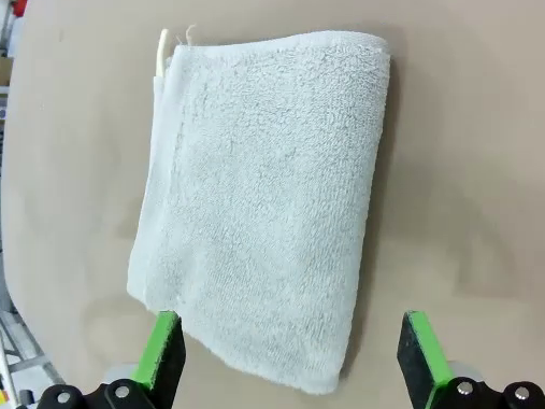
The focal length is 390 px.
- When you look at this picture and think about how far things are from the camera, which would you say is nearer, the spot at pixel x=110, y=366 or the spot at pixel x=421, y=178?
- The spot at pixel x=421, y=178
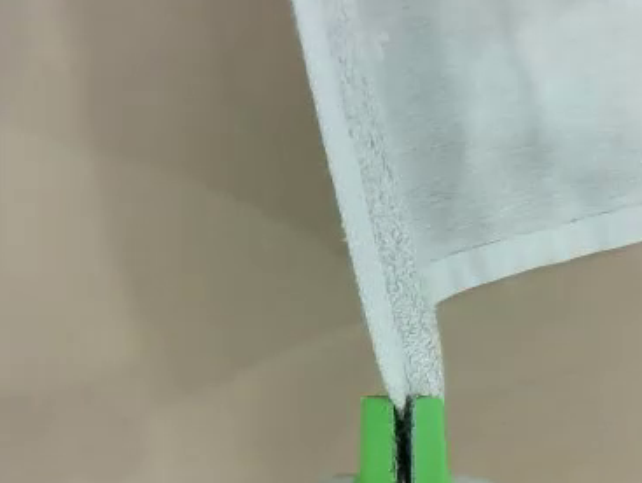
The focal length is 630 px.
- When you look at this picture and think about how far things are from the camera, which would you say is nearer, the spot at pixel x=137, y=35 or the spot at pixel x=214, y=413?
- The spot at pixel x=137, y=35
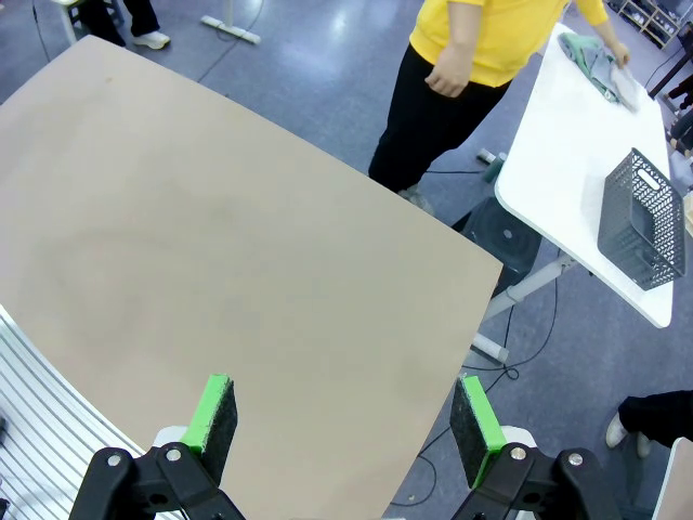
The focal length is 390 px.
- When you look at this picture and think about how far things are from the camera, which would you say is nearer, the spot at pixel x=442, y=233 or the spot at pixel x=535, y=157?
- The spot at pixel x=442, y=233
